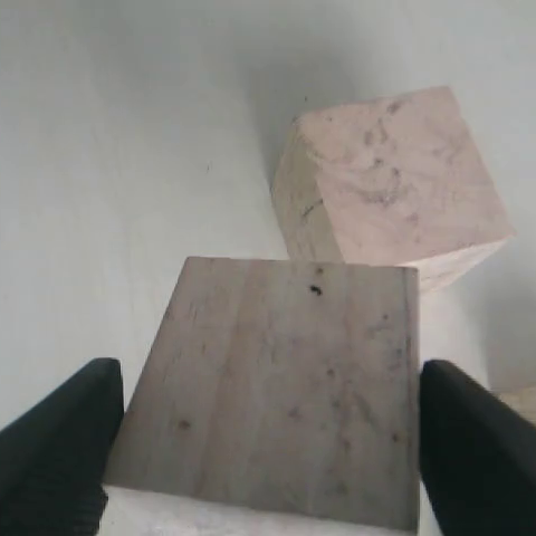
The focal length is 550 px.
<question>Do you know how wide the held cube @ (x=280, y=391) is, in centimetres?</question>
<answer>6.1 cm</answer>
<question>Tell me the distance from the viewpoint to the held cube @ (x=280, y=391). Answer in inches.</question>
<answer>4.7 in</answer>
